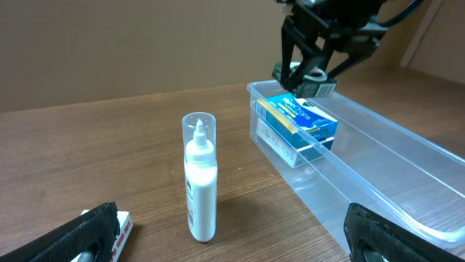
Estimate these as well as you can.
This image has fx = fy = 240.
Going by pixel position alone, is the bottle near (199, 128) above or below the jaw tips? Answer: Above
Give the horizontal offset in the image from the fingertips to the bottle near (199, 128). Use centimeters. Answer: Left 2.8 centimeters
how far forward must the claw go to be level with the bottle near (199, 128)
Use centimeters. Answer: About 11.0 centimeters
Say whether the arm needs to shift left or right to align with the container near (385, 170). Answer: Right
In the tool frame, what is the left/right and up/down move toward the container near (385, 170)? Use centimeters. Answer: Right 21.5 centimeters / down 12.1 centimeters
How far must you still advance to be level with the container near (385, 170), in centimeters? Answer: About 20.1 centimeters
